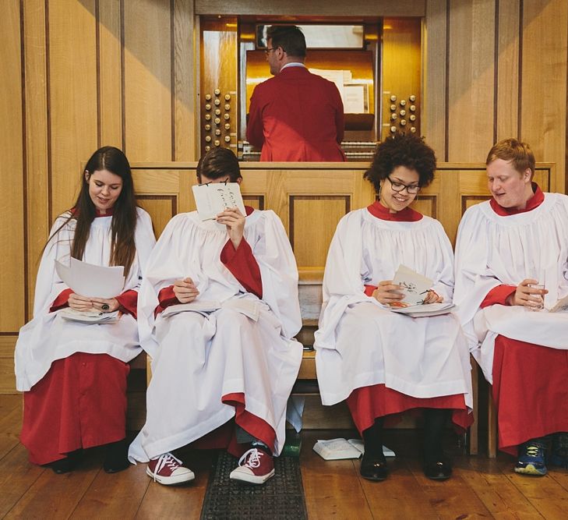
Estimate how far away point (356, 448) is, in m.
3.225
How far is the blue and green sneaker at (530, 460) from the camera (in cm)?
301.8
